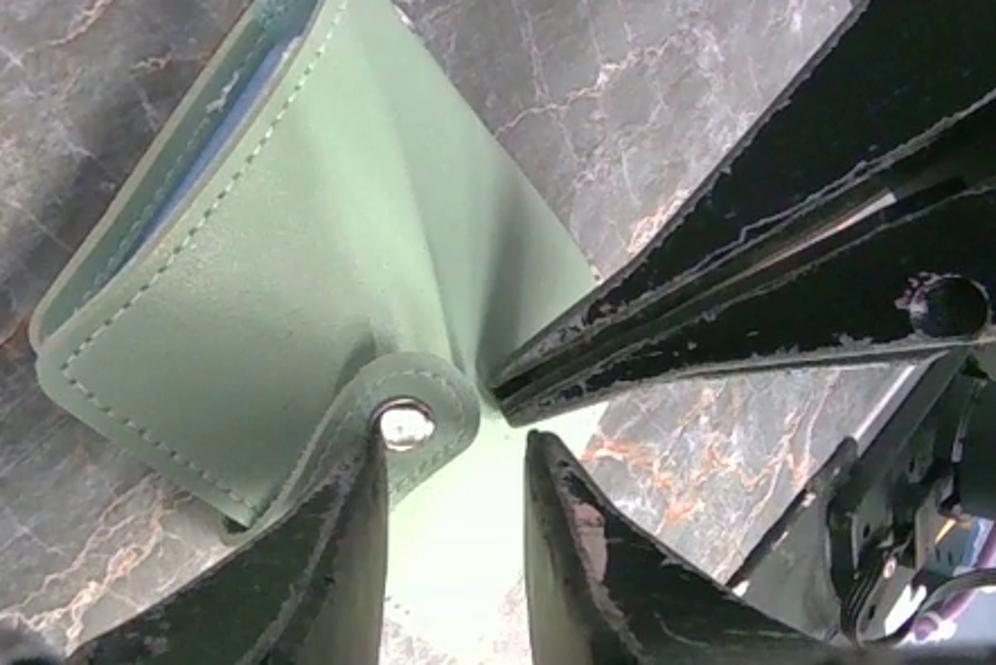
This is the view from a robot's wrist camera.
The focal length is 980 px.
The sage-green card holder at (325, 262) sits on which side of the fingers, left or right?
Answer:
For the sage-green card holder, it's left.
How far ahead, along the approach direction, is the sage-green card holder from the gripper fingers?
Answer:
Roughly 1.5 cm.
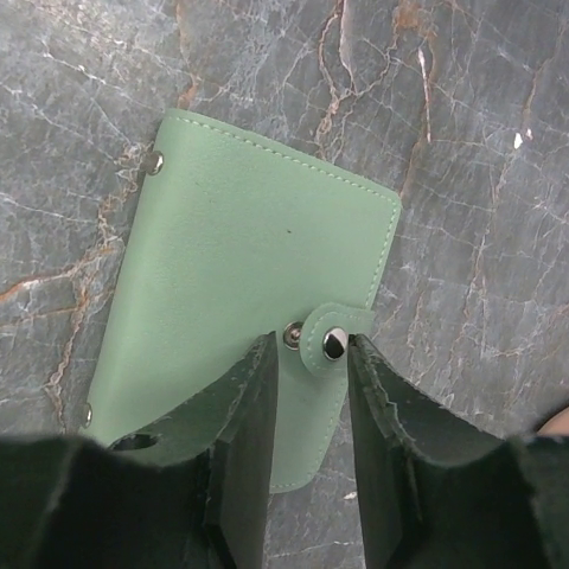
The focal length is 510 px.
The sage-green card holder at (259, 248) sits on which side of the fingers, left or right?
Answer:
For the sage-green card holder, it's left.
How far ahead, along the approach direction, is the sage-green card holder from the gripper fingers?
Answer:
Roughly 2.1 cm.
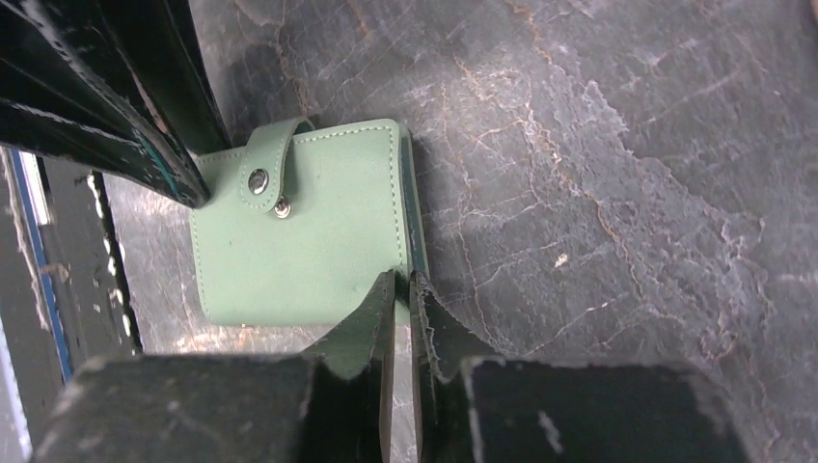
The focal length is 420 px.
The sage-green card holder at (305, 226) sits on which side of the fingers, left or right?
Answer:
For the sage-green card holder, it's left.
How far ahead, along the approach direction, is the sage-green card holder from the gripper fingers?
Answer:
Roughly 2.3 cm.
